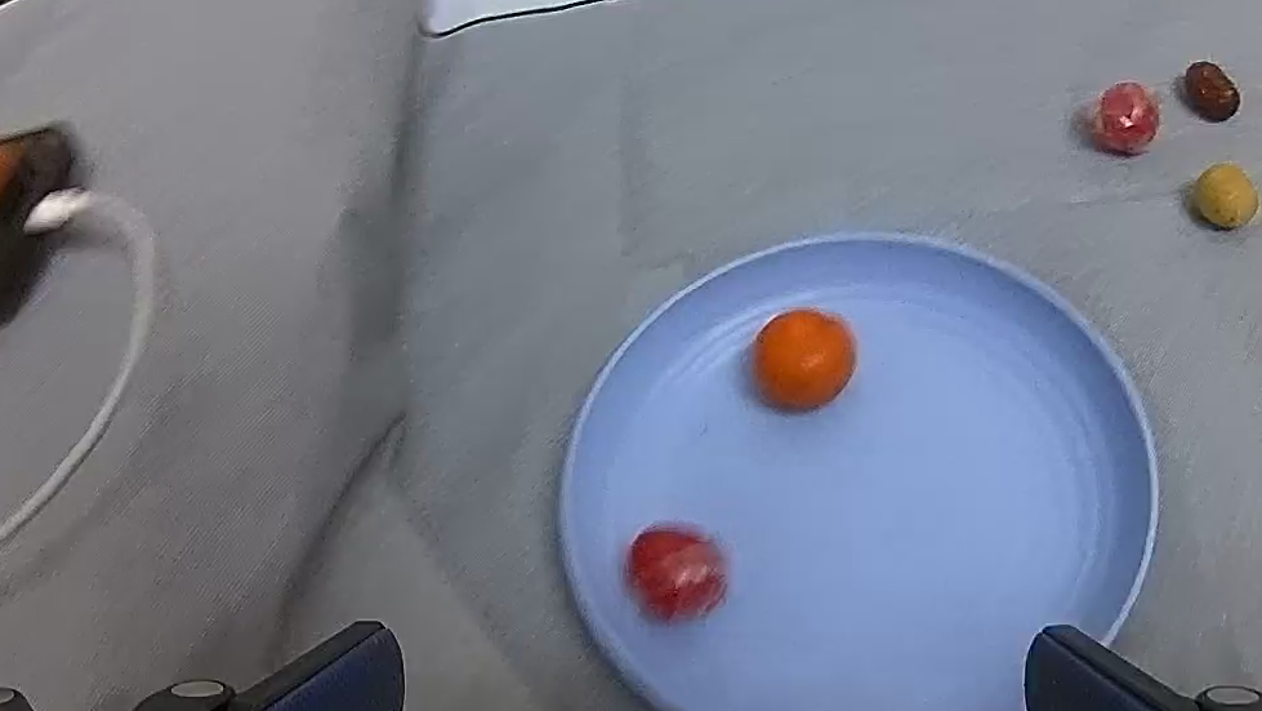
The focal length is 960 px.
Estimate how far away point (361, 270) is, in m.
0.338
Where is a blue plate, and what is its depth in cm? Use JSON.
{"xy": [967, 502], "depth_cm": 31.9}
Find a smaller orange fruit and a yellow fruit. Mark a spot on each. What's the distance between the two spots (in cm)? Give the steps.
Smaller orange fruit: pixel (802, 350), depth ~ 33.6 cm
Yellow fruit: pixel (1225, 199), depth ~ 35.6 cm
Difference in the image plane ~ 19.5 cm
Depth difference = 35.6 - 33.6 = 2.0 cm
Straight-line distance = sqrt(difference in the image plane**2 + depth difference**2) = sqrt(19.5**2 + 2.0**2) = 19.6 cm
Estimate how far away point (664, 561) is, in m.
0.299
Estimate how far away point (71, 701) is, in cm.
19.5
